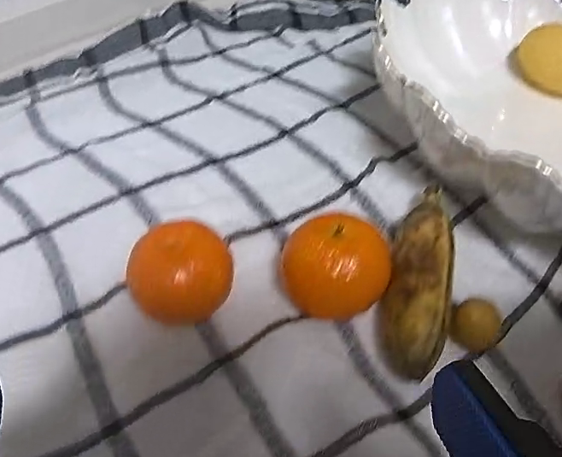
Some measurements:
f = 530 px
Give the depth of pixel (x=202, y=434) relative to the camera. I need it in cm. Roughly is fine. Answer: Its depth is about 19 cm.
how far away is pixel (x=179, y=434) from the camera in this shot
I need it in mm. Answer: Its depth is about 188 mm.
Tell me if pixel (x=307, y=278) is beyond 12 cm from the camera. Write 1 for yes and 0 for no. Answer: 1
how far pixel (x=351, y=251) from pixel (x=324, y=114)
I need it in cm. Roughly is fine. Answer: Somewhere around 16 cm.
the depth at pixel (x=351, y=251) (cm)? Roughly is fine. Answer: Somewhere near 21 cm.
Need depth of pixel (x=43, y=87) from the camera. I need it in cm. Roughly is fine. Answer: It's roughly 36 cm from the lens.
